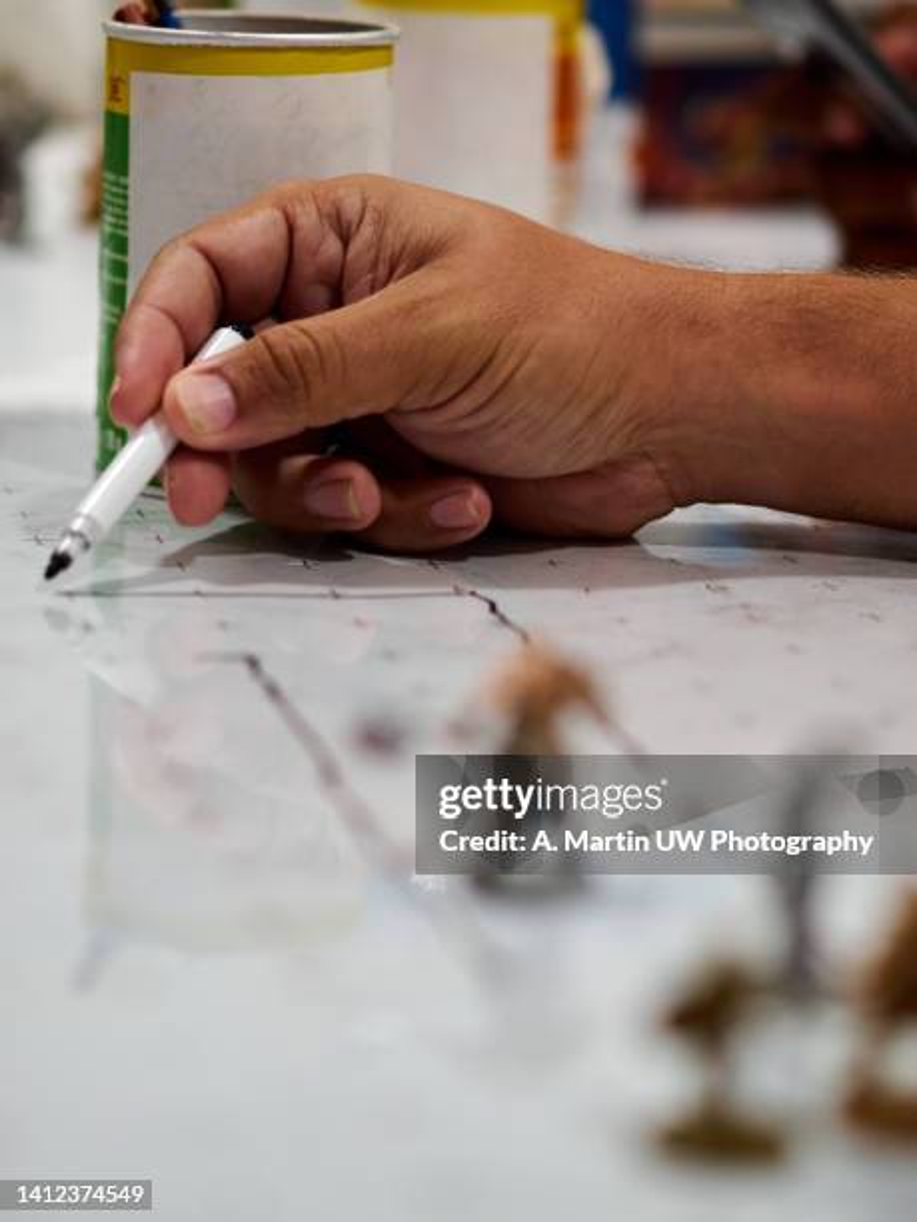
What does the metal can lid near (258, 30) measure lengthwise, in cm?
I'd guess 7.1 centimeters.

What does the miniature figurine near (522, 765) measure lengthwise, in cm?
I'd guess 4.8 centimeters.

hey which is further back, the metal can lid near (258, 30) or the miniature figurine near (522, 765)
The metal can lid.

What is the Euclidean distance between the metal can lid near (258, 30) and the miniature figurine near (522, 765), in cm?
Just about 25.8 centimeters.

